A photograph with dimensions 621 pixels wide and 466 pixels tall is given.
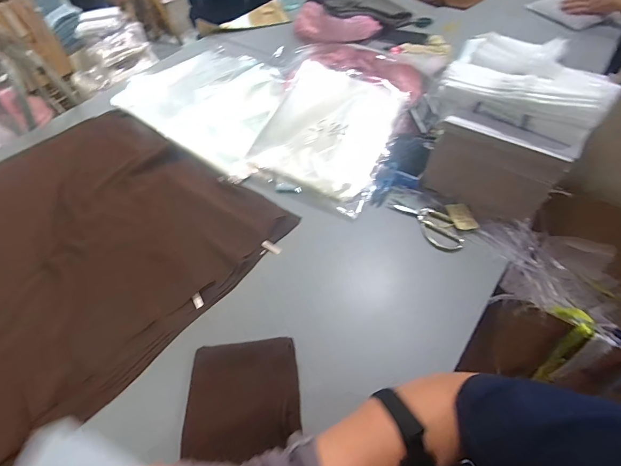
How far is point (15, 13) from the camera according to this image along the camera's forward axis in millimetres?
1722

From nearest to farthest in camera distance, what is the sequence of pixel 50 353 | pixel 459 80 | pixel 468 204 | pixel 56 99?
pixel 50 353 < pixel 459 80 < pixel 468 204 < pixel 56 99

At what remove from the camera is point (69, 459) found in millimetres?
392

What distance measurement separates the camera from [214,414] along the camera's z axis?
0.50 metres

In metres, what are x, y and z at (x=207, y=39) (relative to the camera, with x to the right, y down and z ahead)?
(-0.366, -0.685, 1.188)

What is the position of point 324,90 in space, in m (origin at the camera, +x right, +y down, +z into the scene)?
(0.033, -0.341, 0.815)

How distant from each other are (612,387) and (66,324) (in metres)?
0.97

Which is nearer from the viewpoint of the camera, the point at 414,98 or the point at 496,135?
the point at 496,135

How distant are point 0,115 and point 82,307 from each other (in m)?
1.06

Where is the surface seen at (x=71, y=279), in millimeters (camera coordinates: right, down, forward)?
(-424, 82, 605)

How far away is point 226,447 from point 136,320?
0.25 m

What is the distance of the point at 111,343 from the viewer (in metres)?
0.55

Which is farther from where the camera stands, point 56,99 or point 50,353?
point 56,99

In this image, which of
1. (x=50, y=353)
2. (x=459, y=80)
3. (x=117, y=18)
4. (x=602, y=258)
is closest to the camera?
(x=50, y=353)

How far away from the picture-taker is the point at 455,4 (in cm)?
123.0

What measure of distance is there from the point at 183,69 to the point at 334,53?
1.811 feet

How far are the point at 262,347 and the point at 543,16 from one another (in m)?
1.36

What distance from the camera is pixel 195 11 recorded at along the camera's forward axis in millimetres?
1667

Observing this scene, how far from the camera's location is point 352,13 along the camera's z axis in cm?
103.2

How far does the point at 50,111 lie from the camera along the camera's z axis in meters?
1.31

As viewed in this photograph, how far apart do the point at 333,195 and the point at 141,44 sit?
1.13 m

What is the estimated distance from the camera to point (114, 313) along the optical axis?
57.5cm

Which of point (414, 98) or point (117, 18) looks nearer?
point (414, 98)
